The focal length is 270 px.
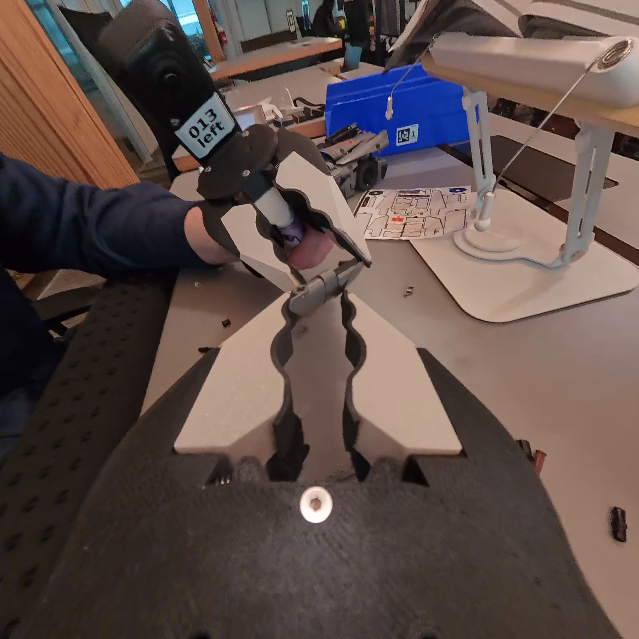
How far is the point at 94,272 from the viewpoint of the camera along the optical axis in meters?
0.388

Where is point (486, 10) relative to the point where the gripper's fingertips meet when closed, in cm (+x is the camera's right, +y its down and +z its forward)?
(11.3, -19.6, 3.0)

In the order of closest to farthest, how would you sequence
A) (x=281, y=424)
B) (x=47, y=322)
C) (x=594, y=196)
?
1. (x=281, y=424)
2. (x=594, y=196)
3. (x=47, y=322)

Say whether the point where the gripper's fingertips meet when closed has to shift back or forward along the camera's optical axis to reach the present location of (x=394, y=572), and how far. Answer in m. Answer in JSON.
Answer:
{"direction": "back", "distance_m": 0.111}

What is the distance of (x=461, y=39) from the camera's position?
0.218 meters

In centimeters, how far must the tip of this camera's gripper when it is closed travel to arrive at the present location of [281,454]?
13.2

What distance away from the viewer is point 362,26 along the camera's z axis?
10.955ft

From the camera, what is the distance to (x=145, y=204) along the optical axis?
1.134 ft

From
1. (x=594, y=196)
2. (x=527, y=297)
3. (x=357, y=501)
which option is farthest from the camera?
(x=527, y=297)

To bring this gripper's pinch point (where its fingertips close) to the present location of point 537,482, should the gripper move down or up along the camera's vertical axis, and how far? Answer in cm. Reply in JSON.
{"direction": "down", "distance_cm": 4.9}

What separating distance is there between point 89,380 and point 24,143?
2.009 feet

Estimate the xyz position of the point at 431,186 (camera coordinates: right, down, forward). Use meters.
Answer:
(0.182, -0.215, 0.435)

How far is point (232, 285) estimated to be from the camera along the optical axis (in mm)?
356

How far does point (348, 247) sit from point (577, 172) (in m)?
0.185

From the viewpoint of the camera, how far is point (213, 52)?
142.33 inches

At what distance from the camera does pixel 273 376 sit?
0.082 meters

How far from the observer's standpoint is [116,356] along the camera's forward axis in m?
0.278

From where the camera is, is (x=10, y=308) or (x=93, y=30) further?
(x=93, y=30)

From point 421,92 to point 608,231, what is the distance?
14.42 inches

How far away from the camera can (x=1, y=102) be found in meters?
0.489

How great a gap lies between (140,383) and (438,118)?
2.078 ft

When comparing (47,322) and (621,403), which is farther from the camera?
(47,322)

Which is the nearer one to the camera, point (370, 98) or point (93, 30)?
point (370, 98)

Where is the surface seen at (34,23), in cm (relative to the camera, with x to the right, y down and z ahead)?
(-55.2, -57.4, 52.0)

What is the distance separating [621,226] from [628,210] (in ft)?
0.125

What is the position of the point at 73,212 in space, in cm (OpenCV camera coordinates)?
(-31.2, -13.6, 34.0)

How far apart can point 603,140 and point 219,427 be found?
0.282m
